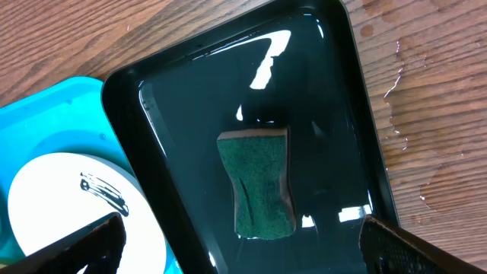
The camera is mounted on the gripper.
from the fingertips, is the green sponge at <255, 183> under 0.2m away Yes.
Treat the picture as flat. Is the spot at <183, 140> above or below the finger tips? Above.
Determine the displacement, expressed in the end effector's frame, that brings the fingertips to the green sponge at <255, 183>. Right 0.011m, down 0.045m and forward 0.092m.
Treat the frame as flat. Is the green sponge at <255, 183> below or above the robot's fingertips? Above.
